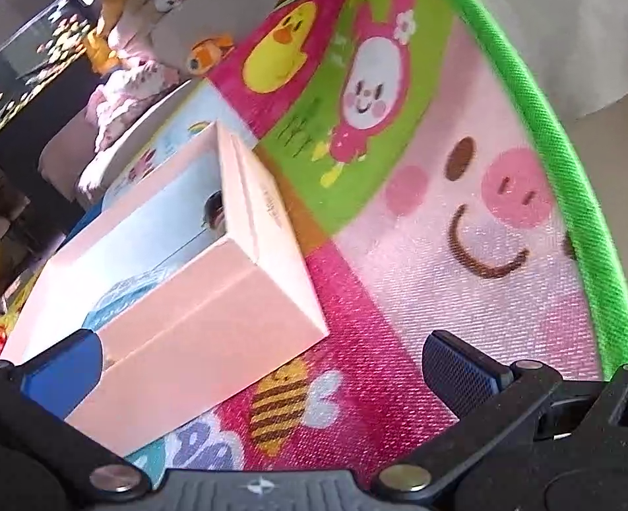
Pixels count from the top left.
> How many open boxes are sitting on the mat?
Just one.
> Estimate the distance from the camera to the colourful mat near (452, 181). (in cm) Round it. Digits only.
21
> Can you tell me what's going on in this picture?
A gripper with two dark jaws is held over a bright mat with cartoon animals on it, where an open pink box is sitting, with some soft toys in the background.
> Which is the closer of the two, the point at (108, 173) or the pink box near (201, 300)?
pink box near (201, 300)
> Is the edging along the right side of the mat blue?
No, the edging there is bright green.
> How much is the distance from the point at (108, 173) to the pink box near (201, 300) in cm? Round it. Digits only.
147
